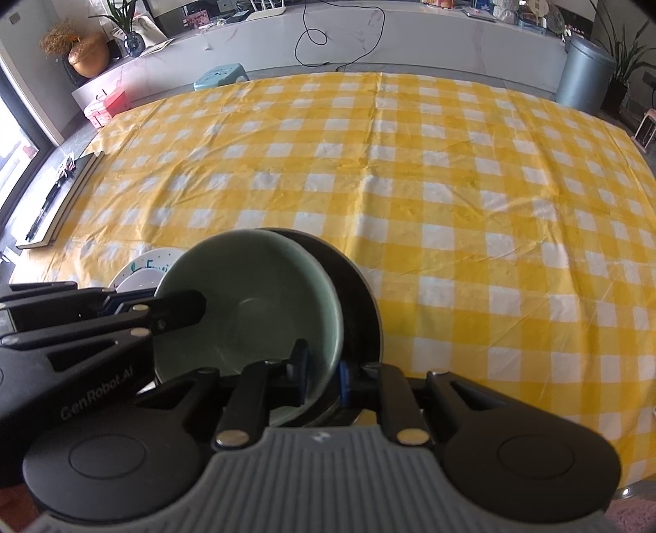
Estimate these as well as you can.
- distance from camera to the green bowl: 15.6 centimetres
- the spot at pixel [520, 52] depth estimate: 92.3 centimetres
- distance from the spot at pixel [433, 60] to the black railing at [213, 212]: not in this picture
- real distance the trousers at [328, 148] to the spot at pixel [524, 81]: no trousers visible
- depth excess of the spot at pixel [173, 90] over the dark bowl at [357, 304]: 129.1 centimetres
